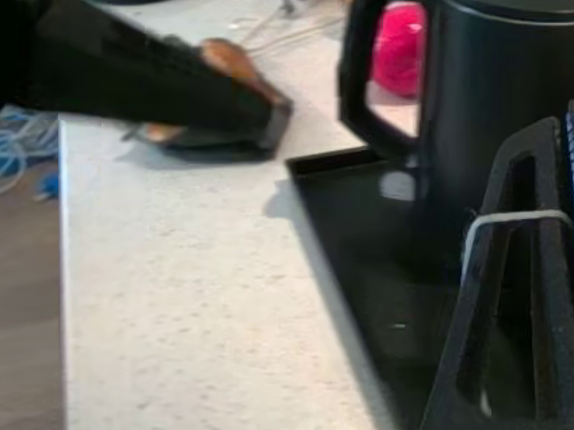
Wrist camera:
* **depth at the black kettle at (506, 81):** 48.2 cm
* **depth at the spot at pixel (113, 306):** 58.7 cm
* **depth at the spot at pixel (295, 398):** 50.0 cm
